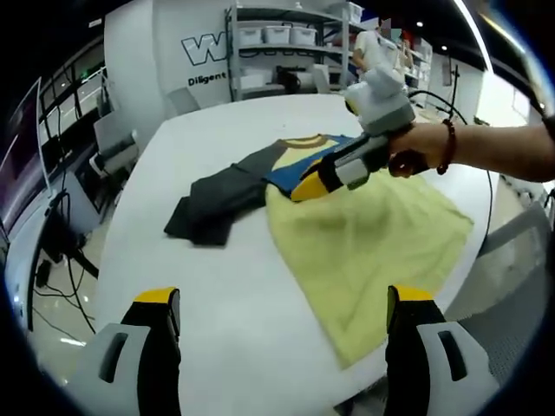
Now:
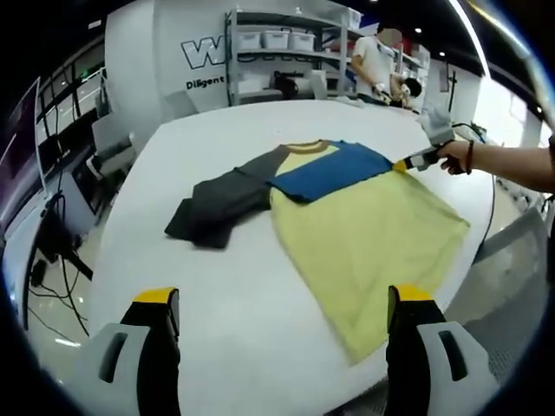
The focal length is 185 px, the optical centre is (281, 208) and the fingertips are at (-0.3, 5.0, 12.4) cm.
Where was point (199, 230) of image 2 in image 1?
[197, 229]
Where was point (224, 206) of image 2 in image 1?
[221, 203]
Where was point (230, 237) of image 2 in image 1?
[229, 233]
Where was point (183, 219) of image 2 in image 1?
[181, 218]
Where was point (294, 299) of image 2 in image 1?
[289, 298]
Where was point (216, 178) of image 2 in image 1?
[213, 174]
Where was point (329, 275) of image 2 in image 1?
[324, 273]
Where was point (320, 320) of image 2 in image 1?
[313, 321]
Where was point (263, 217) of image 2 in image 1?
[259, 214]
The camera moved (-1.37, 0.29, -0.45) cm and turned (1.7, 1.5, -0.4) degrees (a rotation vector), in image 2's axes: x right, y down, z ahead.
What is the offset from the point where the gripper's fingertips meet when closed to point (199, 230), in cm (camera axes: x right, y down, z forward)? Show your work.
Match in image 1: (197, 229)
Lens distortion: too large to triangulate
Depth: about 23.8 cm
Right of the camera: about -11.5 cm
Down from the camera: about 3.2 cm
From the fingertips = (right, down, depth) - fingertips = (-11.5, 3.2, 23.8) - (-0.3, 5.0, 12.4) = (-11.2, -1.8, 11.4) cm
Between the fingers? no
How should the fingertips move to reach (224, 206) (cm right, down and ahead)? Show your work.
Match in image 1: (221, 203)
Lens distortion: small
Without the rotation = (221, 203) rotated by (-1.7, -1.5, 0.4) degrees = (216, 208)
Disparity in x = 216 - 224 = -8 px, too small to triangulate
Depth: about 26.9 cm
Right of the camera: about -8.6 cm
Down from the camera: about -0.3 cm
From the fingertips = (right, down, depth) - fingertips = (-8.6, -0.3, 26.9) - (-0.3, 5.0, 12.4) = (-8.3, -5.3, 14.5) cm
Between the fingers? no
